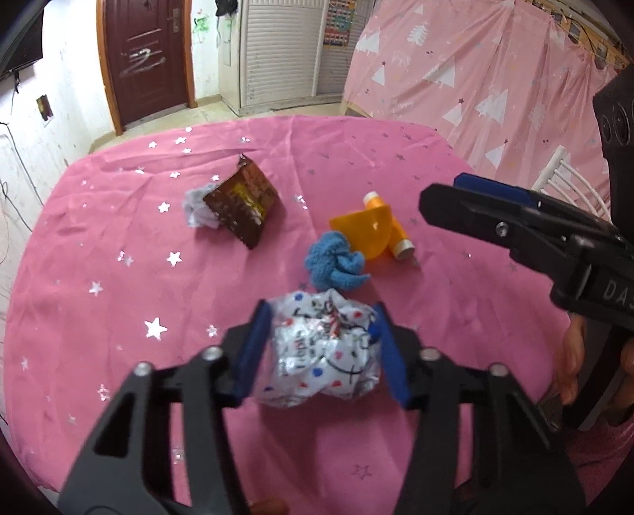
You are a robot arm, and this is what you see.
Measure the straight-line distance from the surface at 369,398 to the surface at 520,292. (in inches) 6.7 in
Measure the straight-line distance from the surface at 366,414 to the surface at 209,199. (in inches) 5.8 in
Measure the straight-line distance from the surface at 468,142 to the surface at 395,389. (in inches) 58.0 in
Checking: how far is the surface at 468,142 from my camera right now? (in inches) 43.5 in
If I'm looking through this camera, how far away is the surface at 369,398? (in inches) 4.3 in
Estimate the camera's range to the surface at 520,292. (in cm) 16.5 cm
